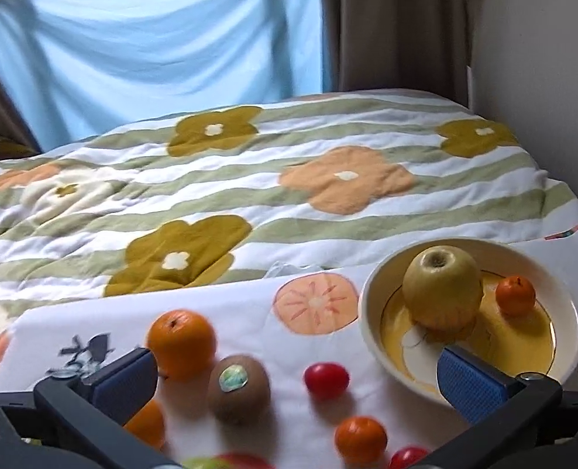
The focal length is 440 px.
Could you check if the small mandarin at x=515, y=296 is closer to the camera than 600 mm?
yes
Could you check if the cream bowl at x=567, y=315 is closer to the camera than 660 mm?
yes
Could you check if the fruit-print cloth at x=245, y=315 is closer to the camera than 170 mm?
no
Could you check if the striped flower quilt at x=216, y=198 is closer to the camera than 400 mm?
no
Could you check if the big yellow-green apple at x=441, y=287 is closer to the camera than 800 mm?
yes
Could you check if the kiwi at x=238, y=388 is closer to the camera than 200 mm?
no
